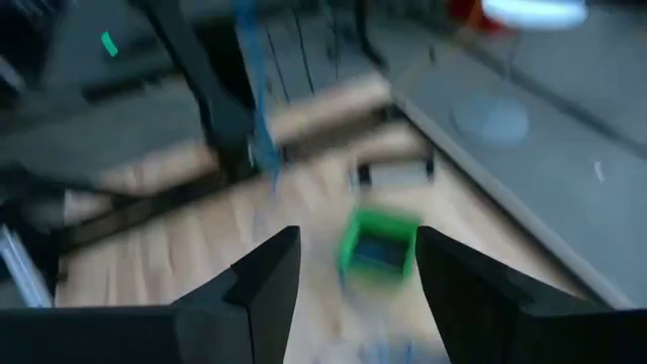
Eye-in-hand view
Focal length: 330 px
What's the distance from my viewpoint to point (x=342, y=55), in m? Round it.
2.48 m.
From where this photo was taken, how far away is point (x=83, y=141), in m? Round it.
About 2.03 m.
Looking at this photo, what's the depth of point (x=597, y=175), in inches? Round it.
I'd estimate 61 in.
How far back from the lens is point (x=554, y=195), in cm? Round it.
The depth is 150 cm.
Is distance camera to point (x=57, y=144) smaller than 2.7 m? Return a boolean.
True
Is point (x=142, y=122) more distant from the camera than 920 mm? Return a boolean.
True
